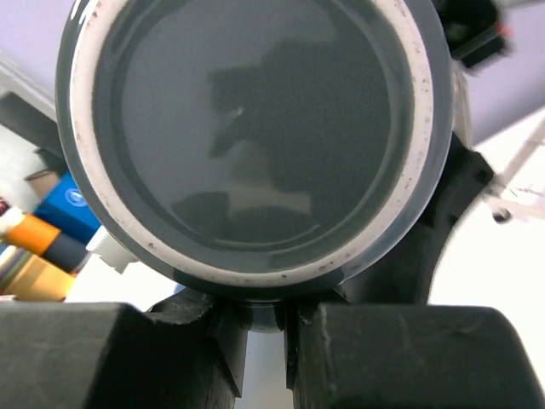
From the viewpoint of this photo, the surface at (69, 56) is 68 mm away.
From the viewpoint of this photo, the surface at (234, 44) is 72 mm away.
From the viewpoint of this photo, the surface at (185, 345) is 42 mm away.
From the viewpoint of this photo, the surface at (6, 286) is 2186 mm away.
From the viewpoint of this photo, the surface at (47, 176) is 2747 mm away.
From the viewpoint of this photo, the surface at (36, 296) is 2283 mm away.
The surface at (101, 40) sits 68 mm from the camera.
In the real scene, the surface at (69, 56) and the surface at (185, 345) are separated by 63 mm, point to point.
